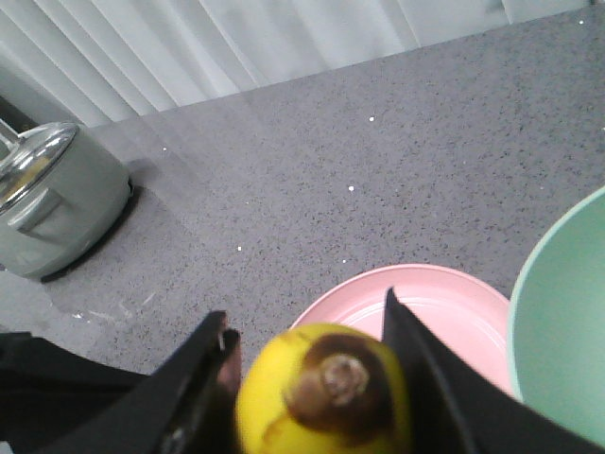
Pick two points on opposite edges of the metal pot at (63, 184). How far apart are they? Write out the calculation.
Physical size ≈ 24.1 cm
Edge pixels: (65, 123), (65, 266)
Apparent size = 266 - 123 = 143 px
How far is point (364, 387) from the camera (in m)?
0.074
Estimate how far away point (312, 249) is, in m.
0.474
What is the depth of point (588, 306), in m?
0.245
